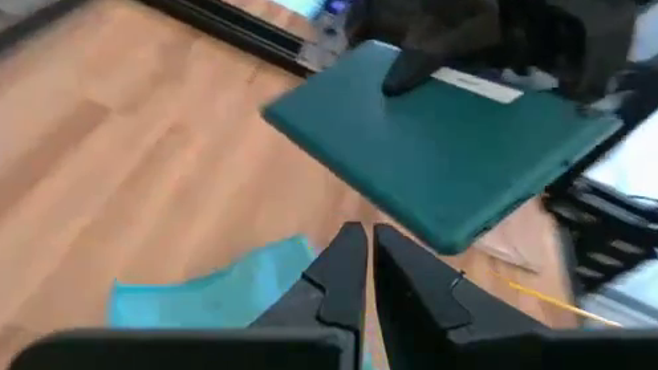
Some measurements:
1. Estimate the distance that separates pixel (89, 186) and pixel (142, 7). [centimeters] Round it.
Around 35 centimetres.
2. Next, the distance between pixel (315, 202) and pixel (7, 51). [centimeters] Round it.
Around 39 centimetres.
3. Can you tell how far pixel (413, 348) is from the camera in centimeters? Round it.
Around 7 centimetres.
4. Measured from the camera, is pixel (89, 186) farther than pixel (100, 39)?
No.
